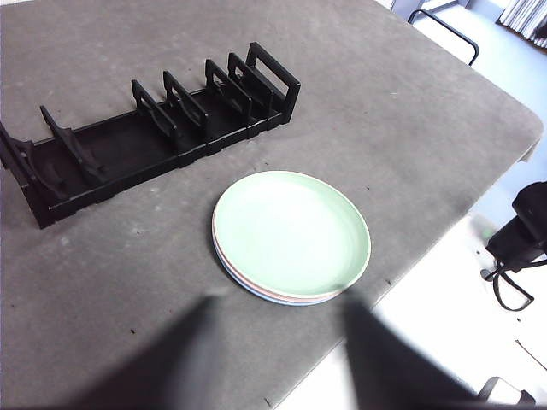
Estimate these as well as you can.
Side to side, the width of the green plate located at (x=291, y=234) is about 0.207 meters.
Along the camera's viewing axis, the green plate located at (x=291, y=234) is 0.523 meters out.
